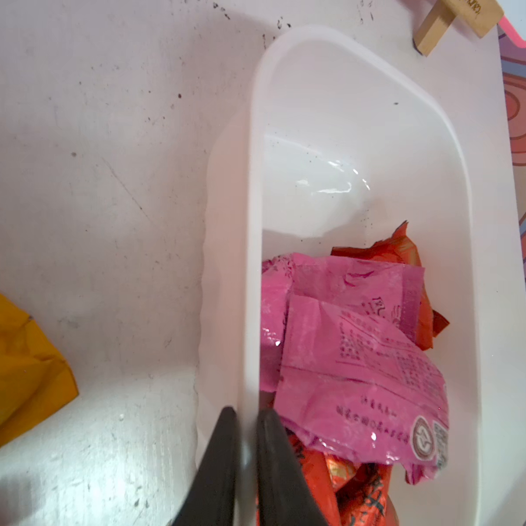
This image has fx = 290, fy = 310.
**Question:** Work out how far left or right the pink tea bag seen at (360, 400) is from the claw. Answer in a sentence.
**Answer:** The left/right displacement of the pink tea bag seen at (360, 400) relative to the tool tip is 4.7 centimetres right.

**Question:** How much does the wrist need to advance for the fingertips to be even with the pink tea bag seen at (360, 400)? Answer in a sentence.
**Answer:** Ignoring sideways offset, the pink tea bag seen at (360, 400) is ahead of the fingertips along the tool axis by 2.2 centimetres.

